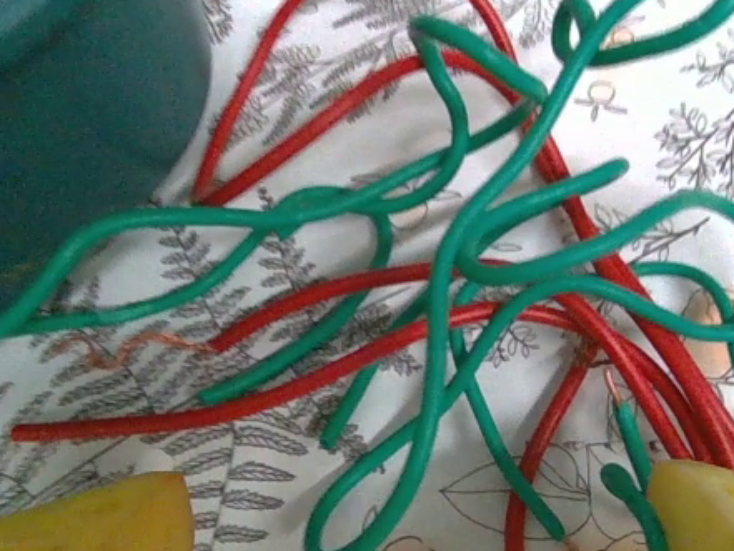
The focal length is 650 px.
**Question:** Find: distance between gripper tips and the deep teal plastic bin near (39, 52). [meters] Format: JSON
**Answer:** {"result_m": 0.077}

